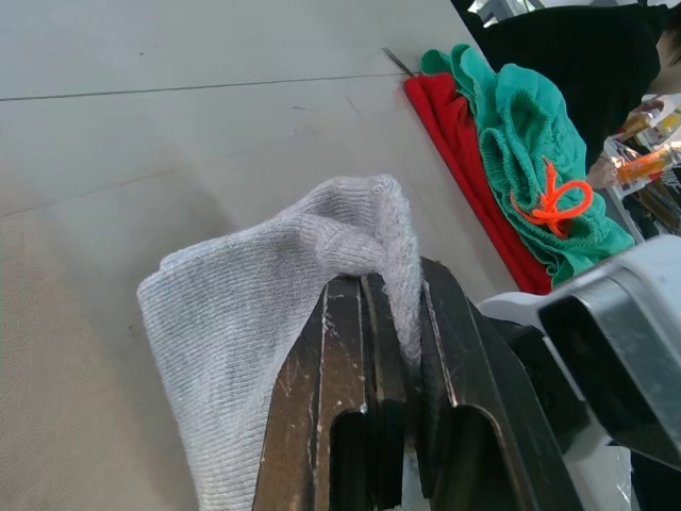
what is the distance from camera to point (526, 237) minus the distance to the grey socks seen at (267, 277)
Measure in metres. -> Point (526, 237) sits 0.238 metres further back.
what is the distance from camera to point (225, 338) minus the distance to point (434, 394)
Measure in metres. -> Point (225, 338) sits 0.048 metres further back.
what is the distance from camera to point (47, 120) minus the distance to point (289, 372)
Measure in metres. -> Point (47, 120) sits 0.075 metres further back.
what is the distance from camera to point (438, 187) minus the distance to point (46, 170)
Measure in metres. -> Point (438, 187) sits 0.174 metres further back.
